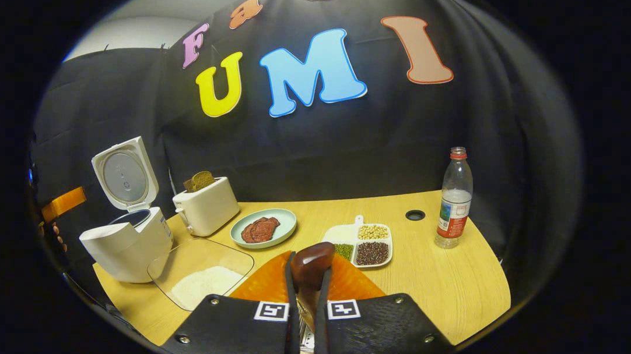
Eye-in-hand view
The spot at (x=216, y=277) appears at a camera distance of 11.8 in.
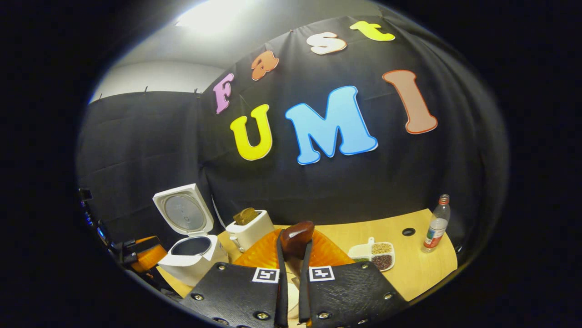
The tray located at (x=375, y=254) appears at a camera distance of 12.9 in.
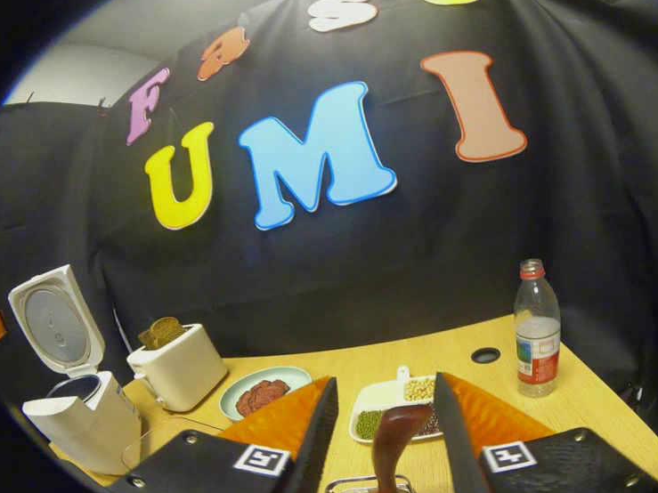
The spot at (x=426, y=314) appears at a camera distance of 21.6 in.
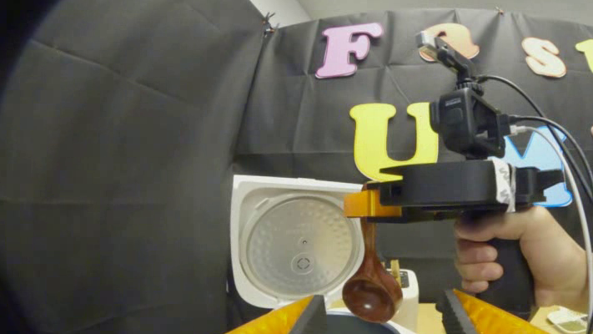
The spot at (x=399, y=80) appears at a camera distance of 37.9 in.
